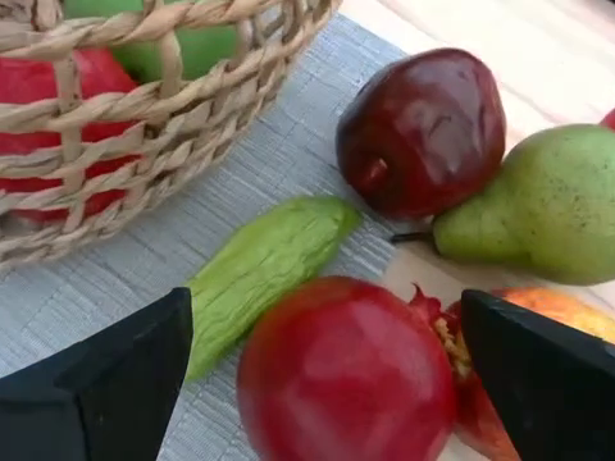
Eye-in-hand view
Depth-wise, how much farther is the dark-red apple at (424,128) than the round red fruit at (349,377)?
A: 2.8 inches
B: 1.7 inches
B
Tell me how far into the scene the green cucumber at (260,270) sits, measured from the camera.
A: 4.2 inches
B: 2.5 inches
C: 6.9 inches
C
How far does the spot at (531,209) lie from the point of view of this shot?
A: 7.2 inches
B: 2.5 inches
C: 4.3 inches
A
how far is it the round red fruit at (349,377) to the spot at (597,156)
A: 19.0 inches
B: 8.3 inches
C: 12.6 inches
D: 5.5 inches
D
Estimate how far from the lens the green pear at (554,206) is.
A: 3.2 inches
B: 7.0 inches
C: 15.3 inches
B
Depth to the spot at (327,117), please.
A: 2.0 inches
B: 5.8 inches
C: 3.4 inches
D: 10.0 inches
D
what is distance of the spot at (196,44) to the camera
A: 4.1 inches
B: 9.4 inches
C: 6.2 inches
C
